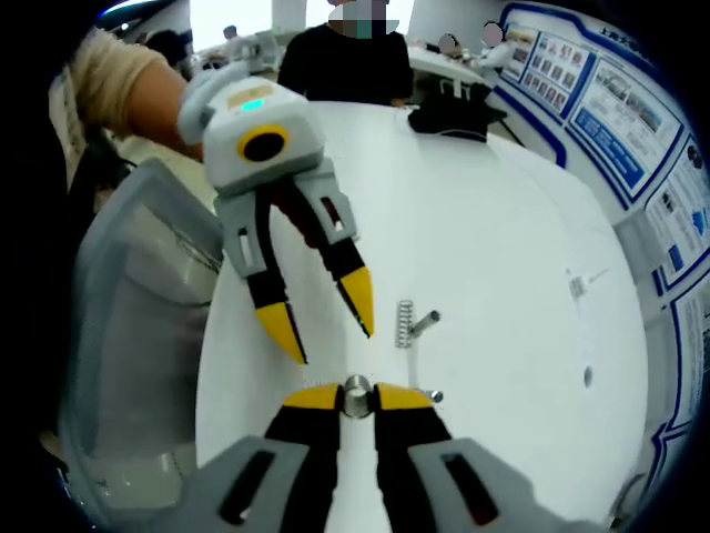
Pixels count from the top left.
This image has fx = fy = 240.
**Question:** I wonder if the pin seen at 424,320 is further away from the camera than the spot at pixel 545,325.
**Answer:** No

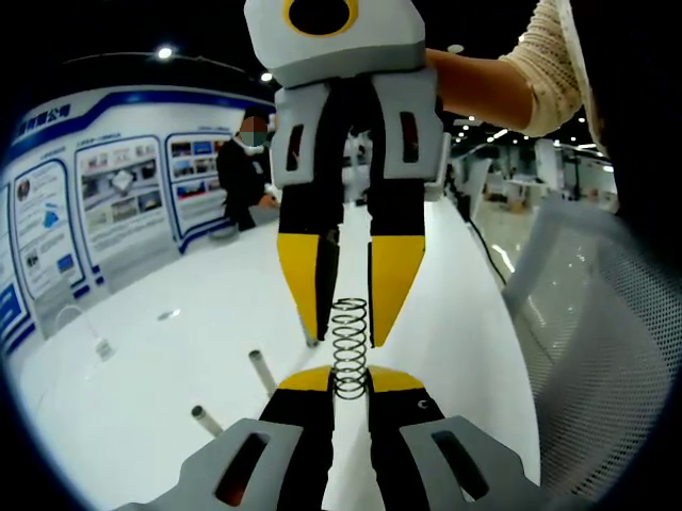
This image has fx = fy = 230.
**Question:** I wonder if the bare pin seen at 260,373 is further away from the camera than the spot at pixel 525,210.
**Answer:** No

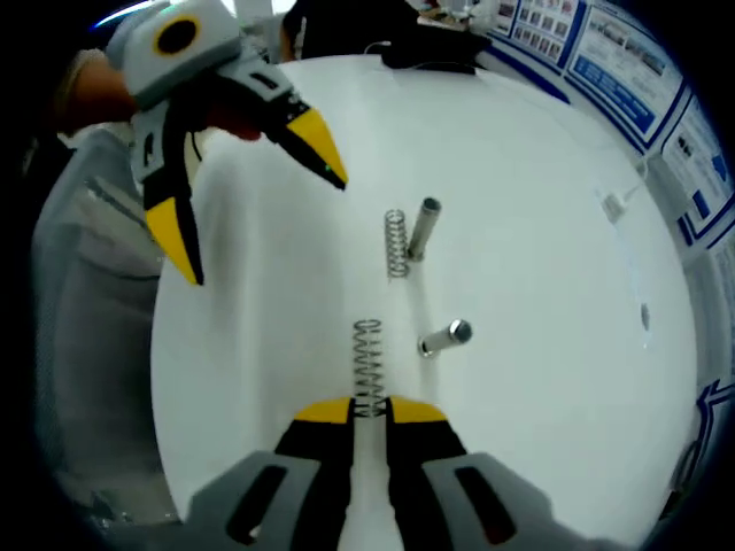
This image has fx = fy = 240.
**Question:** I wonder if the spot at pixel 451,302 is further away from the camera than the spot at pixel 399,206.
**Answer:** No

